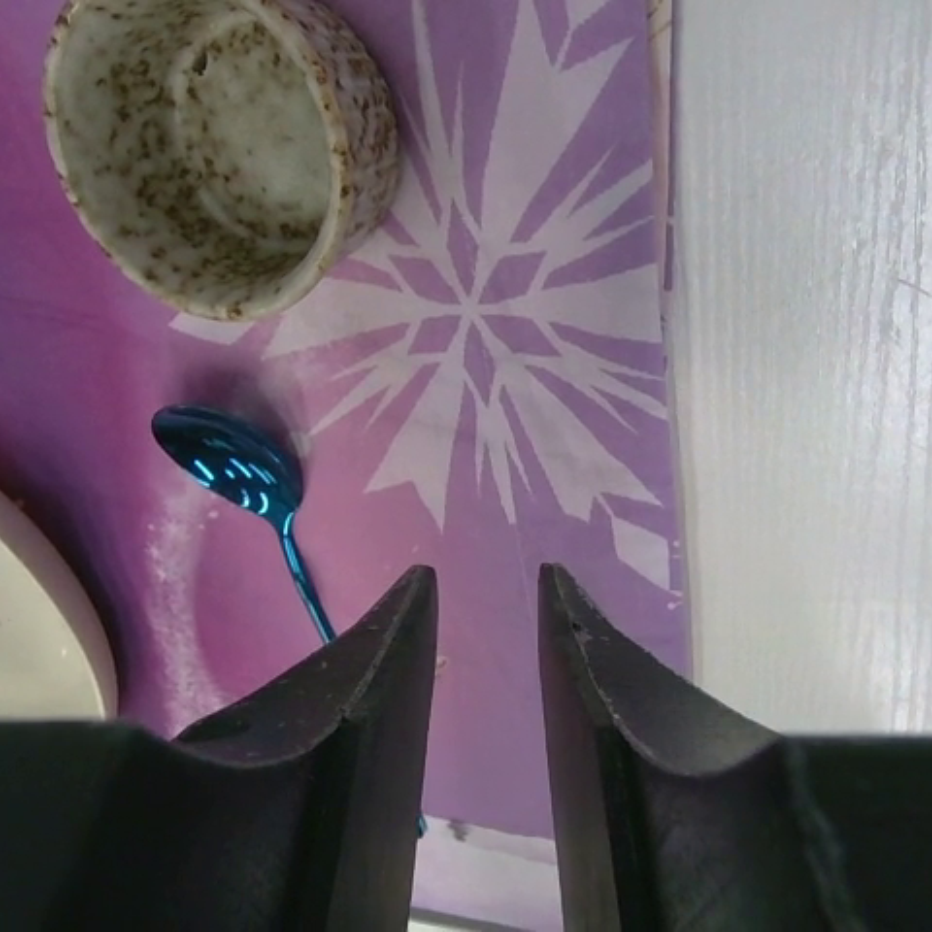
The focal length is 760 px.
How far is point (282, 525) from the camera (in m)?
0.249
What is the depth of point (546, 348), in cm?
19.8
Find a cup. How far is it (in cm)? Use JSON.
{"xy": [222, 131], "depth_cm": 18.9}
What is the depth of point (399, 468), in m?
0.228
